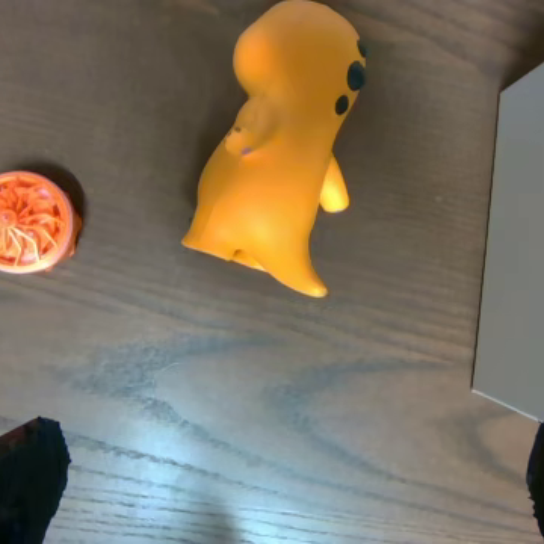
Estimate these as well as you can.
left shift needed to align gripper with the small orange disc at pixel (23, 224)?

Yes.

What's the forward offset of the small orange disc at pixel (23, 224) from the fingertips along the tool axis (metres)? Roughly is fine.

0.16 m.

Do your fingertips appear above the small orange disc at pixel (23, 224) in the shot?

No.

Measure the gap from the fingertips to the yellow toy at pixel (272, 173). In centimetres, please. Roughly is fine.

15 cm.

